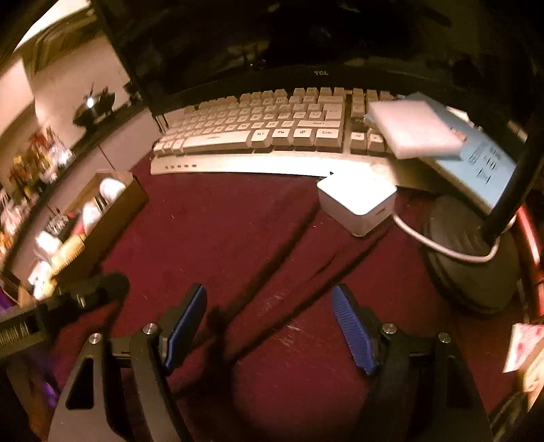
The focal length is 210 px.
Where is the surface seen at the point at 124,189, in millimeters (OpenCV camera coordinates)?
(-175, -50, 206)

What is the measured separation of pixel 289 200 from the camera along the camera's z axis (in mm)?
180

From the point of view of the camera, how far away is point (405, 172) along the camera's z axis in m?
0.16

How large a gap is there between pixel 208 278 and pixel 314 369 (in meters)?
0.10

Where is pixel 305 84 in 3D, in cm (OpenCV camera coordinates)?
(5.0, -20.5, 23.9)

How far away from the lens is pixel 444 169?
11.8 centimetres

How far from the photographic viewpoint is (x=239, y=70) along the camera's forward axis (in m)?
0.24

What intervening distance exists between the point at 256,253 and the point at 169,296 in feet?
0.26

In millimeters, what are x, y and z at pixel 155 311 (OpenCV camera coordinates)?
(-91, 64, 141)

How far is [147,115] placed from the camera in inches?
34.84

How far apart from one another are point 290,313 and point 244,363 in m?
0.04

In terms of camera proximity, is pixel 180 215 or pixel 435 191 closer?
pixel 435 191

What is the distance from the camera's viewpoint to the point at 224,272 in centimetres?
15.1

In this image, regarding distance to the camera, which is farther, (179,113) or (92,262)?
(179,113)

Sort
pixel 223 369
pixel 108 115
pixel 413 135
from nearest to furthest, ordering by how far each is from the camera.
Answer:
pixel 223 369 < pixel 413 135 < pixel 108 115

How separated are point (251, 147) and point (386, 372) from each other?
0.757 ft

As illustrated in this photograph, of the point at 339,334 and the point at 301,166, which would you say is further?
the point at 301,166

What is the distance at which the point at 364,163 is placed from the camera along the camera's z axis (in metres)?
0.18

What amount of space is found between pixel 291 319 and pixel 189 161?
0.776 ft

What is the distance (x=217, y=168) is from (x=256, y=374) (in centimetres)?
21.4

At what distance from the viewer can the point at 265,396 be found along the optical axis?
9.2 cm

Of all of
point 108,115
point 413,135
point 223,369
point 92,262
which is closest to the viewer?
point 223,369

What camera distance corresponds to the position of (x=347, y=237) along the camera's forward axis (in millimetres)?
146
